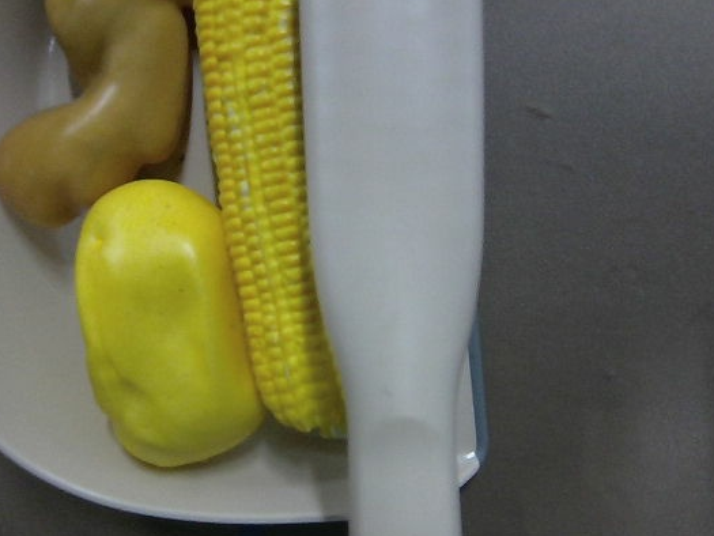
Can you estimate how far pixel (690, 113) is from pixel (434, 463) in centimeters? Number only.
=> 15.1
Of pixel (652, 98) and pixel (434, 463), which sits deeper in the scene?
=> pixel (652, 98)
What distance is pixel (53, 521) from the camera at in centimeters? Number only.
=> 25.6
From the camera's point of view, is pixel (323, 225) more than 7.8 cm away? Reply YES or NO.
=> YES
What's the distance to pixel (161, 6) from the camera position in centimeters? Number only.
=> 20.1
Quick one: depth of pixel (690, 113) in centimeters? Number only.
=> 20.9
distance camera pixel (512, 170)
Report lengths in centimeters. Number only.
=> 21.9
